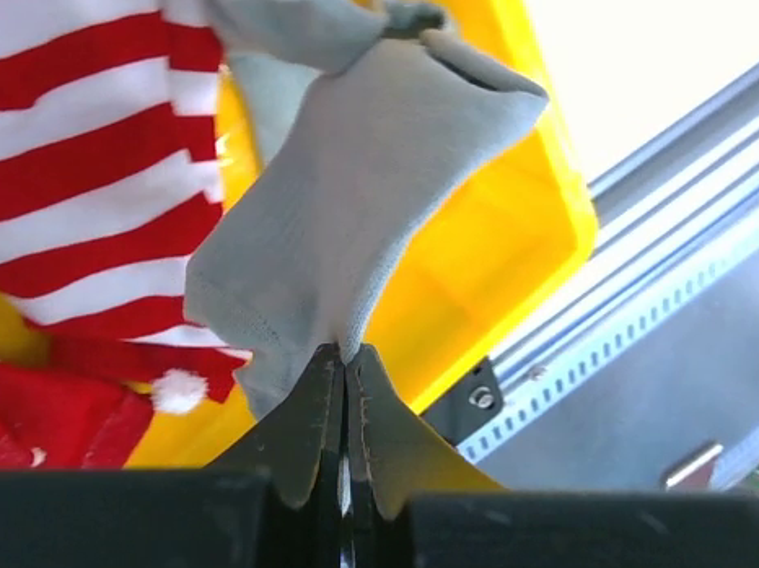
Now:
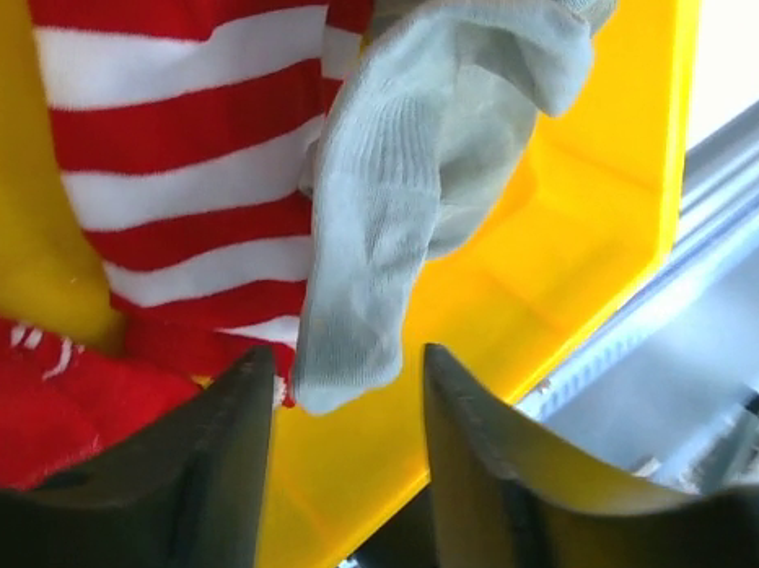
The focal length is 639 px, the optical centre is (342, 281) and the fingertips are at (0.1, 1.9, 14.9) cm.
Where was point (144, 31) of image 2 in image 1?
out of view
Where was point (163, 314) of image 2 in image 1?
[65, 330]
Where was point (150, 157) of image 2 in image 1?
[4, 205]
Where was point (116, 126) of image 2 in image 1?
out of view
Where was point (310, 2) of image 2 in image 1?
[137, 58]
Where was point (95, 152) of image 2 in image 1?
out of view
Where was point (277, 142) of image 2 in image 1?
[133, 179]
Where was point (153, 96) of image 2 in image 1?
out of view
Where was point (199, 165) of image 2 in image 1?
[54, 206]
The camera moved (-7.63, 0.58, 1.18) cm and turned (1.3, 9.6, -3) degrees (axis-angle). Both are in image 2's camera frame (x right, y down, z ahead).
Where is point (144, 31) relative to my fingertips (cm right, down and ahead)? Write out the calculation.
In image 1: out of view, so can't triangulate
Estimated depth ≈ 13.0 cm
Right of the camera = (x − centre x) × depth ÷ focal length = (144 − 342) × 13.0 ÷ 639 = -4.0 cm
Down from the camera = (y − centre y) × depth ÷ focal length = (31 − 281) × 13.0 ÷ 639 = -5.1 cm
From the fingertips = (right, down, depth) − fingertips = (-4.0, -5.1, 13.0) − (0.1, 1.9, 14.9) = (-4.1, -7.0, -1.9) cm
Would the fingertips close on that exact spot? no
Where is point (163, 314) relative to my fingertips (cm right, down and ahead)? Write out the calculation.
In image 1: (65, 330)
Lens distortion: small
With the camera's turn undone = (65, 330) rotated by (-1.3, -9.6, 3) degrees = (-77, 331)
Parallax in x = -77 − 163 = -240 px
Pixels from centre = -77 − 342 = -419 px
Depth = (focal length × move right − pixels from centre × move ahead) ÷ parallax = (639 × (-7.63) − (-419) × 1.18) ÷ (-240) = (-4875.57 − (-494.42)) ÷ (-240) = -4381.15 ÷ (-240) = 18.3 cm
Right of the camera = (x − centre x) × depth ÷ focal length = (163 − 342) × 18.3 ÷ 639 = -5.1 cm
Down from the camera = (y − centre y) × depth ÷ focal length = (314 − 281) × 18.3 ÷ 639 = 0.9 cm
From the fingertips = (right, down, depth) − fingertips = (-5.1, 0.9, 18.3) − (0.1, 1.9, 14.9) = (-5.2, -1.0, 3.4) cm
Would the fingertips close on that exact spot? no
